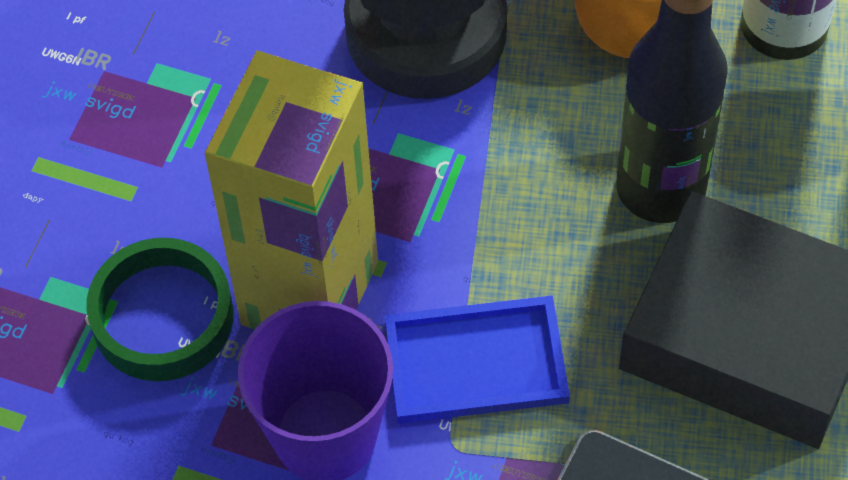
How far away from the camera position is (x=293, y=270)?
1.283 m

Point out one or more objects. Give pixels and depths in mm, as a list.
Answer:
- box (745,320): 1318 mm

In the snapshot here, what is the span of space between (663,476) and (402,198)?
260 mm

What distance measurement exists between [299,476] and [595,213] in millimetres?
265

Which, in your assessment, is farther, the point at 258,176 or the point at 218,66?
the point at 218,66

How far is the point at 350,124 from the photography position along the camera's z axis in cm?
122.1

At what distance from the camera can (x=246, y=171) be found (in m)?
1.198

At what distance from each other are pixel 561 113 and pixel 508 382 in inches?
8.10

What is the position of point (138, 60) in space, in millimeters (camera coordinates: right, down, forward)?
(-197, -124, 1484)

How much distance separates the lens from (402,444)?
133.8 cm

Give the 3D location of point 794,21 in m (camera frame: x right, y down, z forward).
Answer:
(0.246, -0.145, 1.431)

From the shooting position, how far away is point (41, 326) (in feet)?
4.541

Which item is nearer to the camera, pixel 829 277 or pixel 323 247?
pixel 323 247

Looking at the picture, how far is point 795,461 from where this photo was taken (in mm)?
1325

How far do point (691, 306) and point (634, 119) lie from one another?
120 mm

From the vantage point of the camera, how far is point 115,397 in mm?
1358

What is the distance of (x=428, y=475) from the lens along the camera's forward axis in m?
1.327

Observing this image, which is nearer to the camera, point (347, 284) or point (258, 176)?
point (258, 176)
